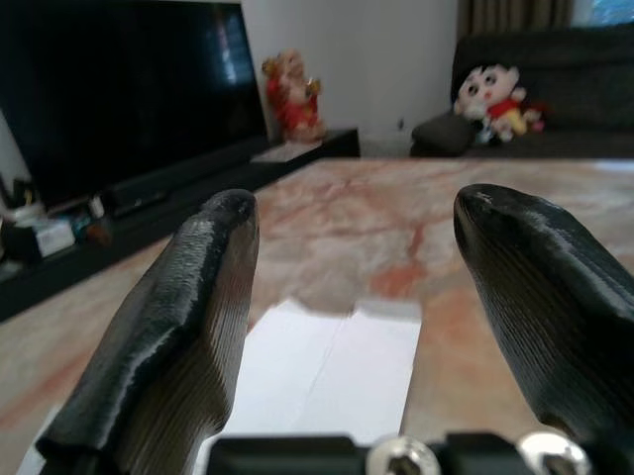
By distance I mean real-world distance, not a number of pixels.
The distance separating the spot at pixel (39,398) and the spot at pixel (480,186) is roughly 36 cm.
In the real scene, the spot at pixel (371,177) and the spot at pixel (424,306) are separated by 39 cm, point to point.
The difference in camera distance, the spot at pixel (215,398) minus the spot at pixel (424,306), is -27 cm.
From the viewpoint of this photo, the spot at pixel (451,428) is 23 cm away.
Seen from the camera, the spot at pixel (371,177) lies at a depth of 70 cm.
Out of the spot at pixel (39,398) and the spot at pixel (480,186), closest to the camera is the spot at pixel (480,186).
